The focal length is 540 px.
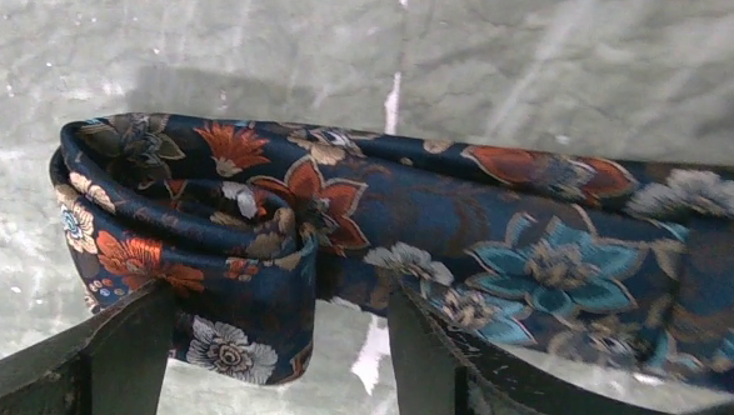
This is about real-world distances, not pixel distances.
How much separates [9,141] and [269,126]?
0.327 feet

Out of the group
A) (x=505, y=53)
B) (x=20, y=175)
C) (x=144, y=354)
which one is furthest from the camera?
(x=20, y=175)

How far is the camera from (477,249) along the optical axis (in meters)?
0.143

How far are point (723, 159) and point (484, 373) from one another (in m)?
0.093

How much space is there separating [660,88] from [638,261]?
0.041 metres

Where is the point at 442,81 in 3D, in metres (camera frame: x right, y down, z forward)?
(0.019, -0.032, 0.142)

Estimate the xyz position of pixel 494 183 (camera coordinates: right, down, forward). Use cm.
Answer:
(3.2, -0.6, 14.2)

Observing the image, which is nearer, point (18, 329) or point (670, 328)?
point (670, 328)

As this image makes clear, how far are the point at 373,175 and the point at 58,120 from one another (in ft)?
0.350

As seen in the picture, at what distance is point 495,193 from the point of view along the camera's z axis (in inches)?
5.48

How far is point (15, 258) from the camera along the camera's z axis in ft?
0.651

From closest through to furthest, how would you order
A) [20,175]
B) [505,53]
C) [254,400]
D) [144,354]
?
[144,354] < [505,53] < [20,175] < [254,400]

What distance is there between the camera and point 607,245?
137mm

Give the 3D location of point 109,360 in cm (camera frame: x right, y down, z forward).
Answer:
(-4.7, 2.8, 9.3)

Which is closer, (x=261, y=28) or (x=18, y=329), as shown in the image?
(x=261, y=28)

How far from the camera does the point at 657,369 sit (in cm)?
14.7

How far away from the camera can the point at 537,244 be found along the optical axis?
14.0cm

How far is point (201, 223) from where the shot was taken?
0.133m

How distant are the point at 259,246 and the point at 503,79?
73 millimetres

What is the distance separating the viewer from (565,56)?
0.441 ft

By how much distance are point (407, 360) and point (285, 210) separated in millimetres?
51

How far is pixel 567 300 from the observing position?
0.472ft
